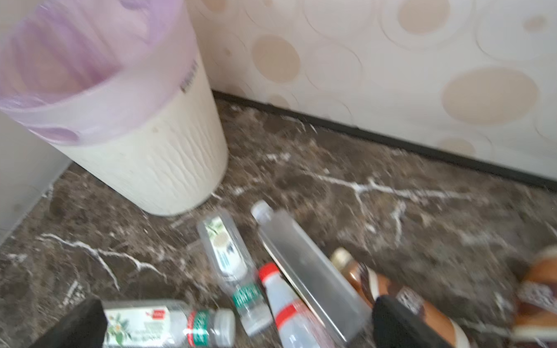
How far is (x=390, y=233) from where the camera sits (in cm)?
45.8

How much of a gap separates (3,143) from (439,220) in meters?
0.82

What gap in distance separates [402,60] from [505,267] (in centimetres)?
29.8

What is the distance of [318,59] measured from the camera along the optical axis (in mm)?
499

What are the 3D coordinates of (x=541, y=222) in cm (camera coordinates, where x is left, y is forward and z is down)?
(-35.9, 45.0, 6.1)

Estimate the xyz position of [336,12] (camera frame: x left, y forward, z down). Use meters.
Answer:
(-0.084, 0.418, -0.228)

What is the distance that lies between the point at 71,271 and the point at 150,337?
0.784 feet

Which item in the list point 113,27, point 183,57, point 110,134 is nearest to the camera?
point 110,134

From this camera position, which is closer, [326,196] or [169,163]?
[169,163]

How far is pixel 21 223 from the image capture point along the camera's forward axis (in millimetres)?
524

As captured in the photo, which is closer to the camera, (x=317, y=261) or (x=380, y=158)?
(x=317, y=261)

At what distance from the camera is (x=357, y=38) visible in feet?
1.44

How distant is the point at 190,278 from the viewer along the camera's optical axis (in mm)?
446

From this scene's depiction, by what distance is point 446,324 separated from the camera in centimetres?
34.8

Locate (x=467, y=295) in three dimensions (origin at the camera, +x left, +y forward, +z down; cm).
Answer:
(-24.0, 41.3, 14.6)

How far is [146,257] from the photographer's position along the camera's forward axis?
46.9 centimetres

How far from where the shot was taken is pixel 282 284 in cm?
40.4

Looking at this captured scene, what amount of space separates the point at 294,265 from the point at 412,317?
1.029ft

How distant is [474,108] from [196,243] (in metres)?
0.48

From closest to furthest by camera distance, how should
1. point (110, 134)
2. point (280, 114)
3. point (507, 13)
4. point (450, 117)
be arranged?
1. point (110, 134)
2. point (507, 13)
3. point (450, 117)
4. point (280, 114)

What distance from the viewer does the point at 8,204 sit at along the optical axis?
1.789ft

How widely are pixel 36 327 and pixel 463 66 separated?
761 millimetres

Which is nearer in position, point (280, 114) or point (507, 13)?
point (507, 13)
